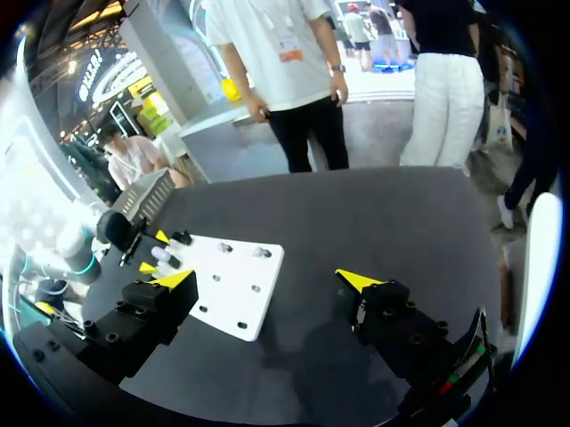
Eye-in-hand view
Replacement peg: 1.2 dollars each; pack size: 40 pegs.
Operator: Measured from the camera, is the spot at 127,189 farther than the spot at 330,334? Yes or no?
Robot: Yes
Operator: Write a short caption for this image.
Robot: Robot grippers at a busy exhibition
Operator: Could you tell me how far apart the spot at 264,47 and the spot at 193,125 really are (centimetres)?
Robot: Somewhere around 96.2 cm.
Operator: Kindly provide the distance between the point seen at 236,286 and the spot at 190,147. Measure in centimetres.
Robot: Just about 161.8 cm.
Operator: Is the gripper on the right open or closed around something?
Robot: It looks empty, not holding anything
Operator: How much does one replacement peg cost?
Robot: One replacement peg costs 1.2 dollars.
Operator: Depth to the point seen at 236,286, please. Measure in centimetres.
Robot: 28.1 cm, roughly.
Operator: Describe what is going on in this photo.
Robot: Two black grippers with yellow tips reach over a dark table that holds a white plate with holes and small pegs. People stand and walk around behind the table in a busy indoor space that looks like an exhibition hall.
